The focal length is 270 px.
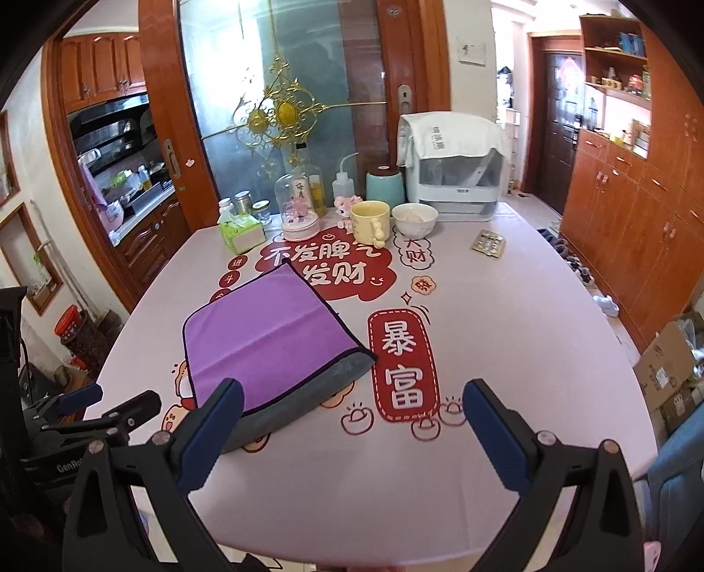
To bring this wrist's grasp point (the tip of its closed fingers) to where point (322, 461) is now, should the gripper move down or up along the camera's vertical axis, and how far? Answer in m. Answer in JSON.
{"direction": "down", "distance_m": 0.169}

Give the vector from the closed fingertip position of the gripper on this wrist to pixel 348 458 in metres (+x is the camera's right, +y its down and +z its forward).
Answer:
(-0.007, 0.164, 0.177)

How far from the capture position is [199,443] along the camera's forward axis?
7.0cm

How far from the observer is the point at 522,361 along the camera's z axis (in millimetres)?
373

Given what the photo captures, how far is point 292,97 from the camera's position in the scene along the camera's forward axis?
2.012 ft

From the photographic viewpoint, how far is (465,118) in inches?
20.60

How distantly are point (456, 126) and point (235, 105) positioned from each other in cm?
66.0

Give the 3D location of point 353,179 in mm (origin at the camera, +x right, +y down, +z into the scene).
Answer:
(0, -378, 765)

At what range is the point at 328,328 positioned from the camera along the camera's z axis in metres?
0.46

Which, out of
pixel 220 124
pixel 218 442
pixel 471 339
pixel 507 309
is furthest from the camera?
pixel 220 124

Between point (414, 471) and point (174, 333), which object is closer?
point (414, 471)

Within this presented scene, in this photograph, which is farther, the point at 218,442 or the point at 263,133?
the point at 263,133

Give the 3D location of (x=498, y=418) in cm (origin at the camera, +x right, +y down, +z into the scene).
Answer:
(5.3, 4.2, 8.1)

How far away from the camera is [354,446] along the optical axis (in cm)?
31.7

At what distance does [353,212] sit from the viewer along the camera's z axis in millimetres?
628

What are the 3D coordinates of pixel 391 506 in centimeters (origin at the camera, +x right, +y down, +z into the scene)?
(4.6, 24.5, 25.4)

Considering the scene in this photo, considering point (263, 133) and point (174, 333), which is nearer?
point (174, 333)

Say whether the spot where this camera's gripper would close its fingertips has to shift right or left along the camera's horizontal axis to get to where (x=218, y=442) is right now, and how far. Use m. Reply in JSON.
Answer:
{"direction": "left", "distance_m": 0.052}

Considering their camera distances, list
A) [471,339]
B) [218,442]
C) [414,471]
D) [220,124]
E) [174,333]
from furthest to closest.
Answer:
[220,124] > [174,333] > [471,339] > [414,471] > [218,442]

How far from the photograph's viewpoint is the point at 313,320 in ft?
1.57

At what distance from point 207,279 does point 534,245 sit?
87.4 cm

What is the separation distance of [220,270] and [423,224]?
0.53 m

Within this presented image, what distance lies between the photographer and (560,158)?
6.577 ft

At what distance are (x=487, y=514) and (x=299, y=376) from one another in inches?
13.28

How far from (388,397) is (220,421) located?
308mm

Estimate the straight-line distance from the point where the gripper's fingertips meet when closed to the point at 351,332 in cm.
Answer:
32.4

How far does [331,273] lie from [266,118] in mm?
564
